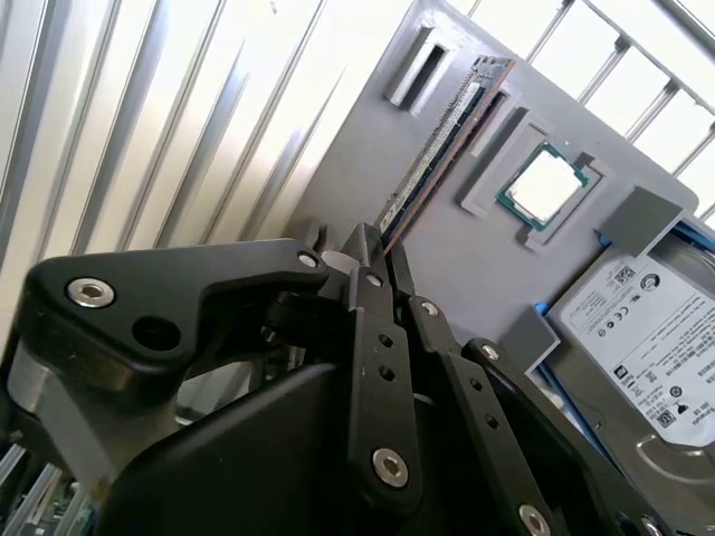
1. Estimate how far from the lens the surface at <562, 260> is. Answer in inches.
around 10.7 inches
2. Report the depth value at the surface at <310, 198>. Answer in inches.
around 9.6 inches
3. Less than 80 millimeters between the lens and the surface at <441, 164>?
no
